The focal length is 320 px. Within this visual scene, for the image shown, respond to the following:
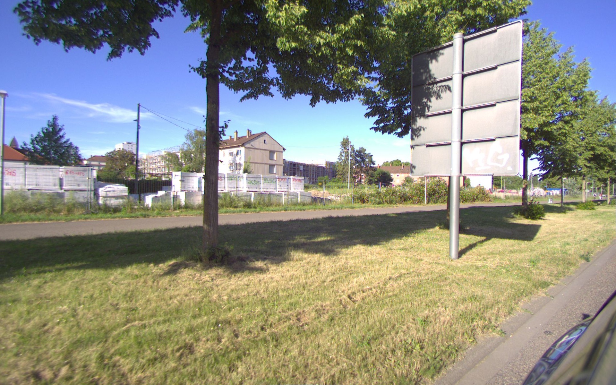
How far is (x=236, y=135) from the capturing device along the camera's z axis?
69.5 metres

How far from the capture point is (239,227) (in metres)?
11.1

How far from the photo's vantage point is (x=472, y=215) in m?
18.4

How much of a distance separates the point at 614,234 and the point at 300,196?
1536 centimetres

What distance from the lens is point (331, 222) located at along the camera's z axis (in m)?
13.1

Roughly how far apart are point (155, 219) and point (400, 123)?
10827 mm

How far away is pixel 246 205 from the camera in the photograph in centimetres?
1840

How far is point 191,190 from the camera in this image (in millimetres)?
17779

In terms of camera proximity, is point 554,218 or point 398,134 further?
point 554,218

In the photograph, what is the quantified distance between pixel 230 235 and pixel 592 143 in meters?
36.5

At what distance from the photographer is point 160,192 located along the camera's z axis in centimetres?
1728

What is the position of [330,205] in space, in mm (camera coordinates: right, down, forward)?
(1828, 1097, 21623)

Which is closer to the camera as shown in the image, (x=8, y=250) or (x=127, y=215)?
(x=8, y=250)

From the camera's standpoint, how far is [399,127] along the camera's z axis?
14.3 metres

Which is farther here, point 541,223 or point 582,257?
point 541,223

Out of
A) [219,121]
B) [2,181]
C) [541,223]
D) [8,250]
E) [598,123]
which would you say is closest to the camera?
[219,121]

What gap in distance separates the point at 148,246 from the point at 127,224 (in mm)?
4972

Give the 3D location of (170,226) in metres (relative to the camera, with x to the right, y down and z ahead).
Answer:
(-4.37, 1.20, 10.46)

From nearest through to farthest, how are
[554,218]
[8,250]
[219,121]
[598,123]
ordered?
1. [219,121]
2. [8,250]
3. [554,218]
4. [598,123]

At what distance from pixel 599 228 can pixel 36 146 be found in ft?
115

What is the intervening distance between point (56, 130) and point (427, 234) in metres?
29.4

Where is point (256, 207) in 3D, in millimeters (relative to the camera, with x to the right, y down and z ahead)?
(-2780, 1041, 18716)

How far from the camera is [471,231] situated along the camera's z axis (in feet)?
38.7
